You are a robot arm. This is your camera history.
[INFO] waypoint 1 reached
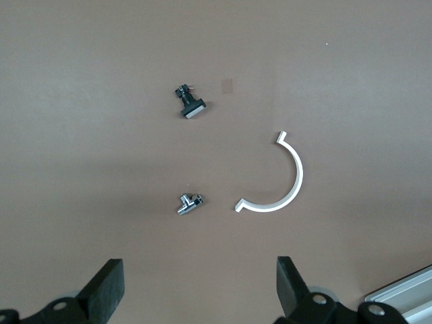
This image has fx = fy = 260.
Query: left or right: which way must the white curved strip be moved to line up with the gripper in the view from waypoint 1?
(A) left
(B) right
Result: A
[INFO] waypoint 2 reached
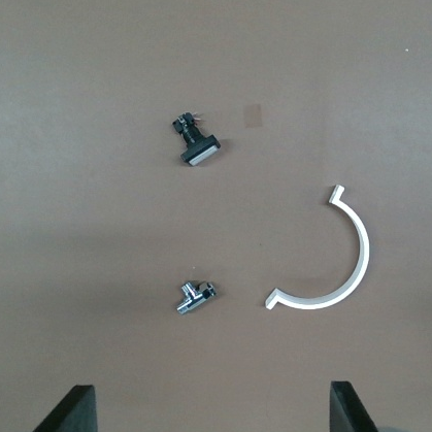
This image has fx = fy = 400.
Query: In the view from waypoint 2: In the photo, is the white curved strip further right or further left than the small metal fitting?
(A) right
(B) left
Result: A
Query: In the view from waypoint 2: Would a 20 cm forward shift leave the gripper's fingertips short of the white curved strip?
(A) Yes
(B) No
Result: A
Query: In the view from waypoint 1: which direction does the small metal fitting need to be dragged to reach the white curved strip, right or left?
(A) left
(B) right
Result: B
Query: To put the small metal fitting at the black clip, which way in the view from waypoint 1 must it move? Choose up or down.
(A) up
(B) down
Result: A
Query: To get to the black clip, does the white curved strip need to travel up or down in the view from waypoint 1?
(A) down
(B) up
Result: B
